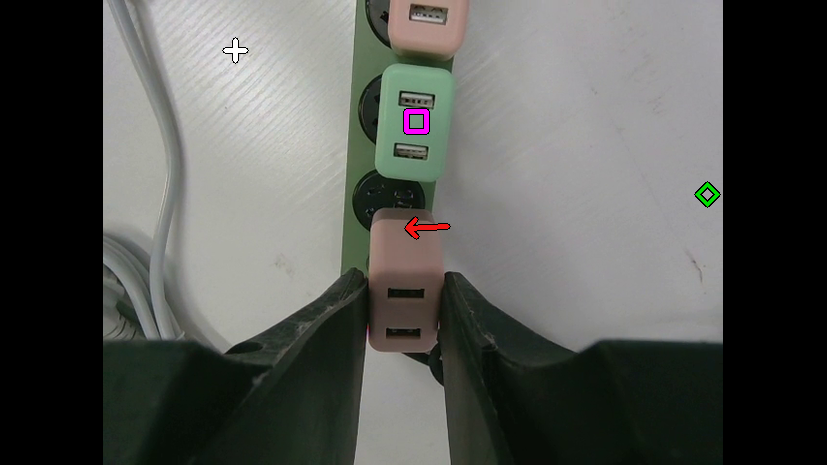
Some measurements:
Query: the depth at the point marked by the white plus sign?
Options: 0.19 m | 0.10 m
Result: 0.19 m
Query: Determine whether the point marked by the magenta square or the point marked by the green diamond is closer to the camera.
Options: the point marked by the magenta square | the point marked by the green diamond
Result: the point marked by the magenta square
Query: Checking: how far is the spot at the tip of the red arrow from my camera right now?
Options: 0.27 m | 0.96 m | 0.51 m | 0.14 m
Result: 0.14 m
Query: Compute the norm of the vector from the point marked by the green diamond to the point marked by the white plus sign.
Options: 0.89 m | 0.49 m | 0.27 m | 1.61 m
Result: 0.27 m
